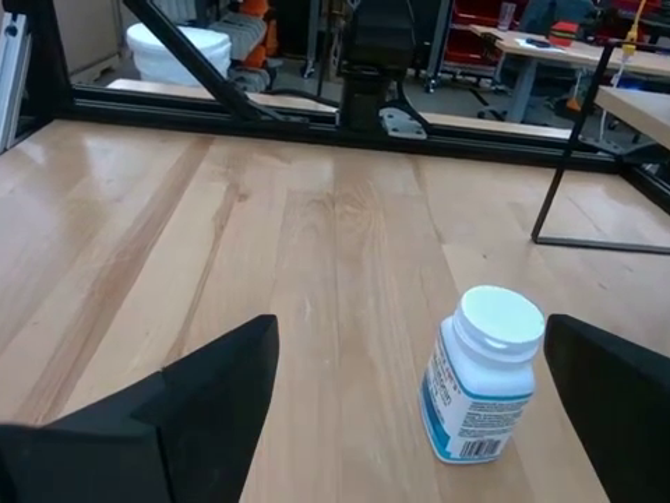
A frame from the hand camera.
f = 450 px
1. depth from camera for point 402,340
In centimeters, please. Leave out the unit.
29.3
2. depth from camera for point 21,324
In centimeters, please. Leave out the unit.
27.8
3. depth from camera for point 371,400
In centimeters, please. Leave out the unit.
25.3
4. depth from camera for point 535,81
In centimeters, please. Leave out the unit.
270.2
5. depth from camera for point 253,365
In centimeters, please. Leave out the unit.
8.9
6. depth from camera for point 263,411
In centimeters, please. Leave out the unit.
9.5
